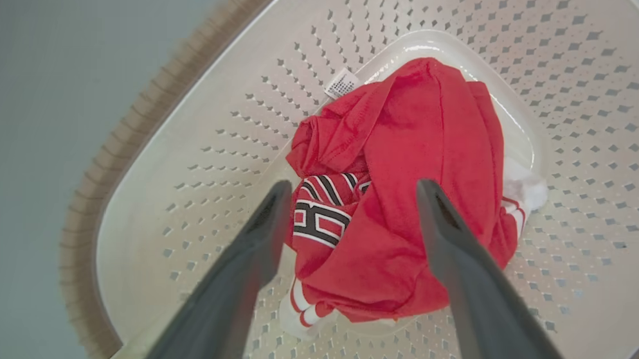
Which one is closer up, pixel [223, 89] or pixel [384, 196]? Pixel [223, 89]
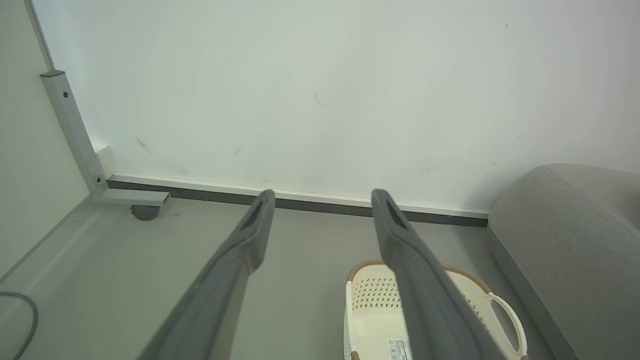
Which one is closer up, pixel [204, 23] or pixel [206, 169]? Pixel [204, 23]
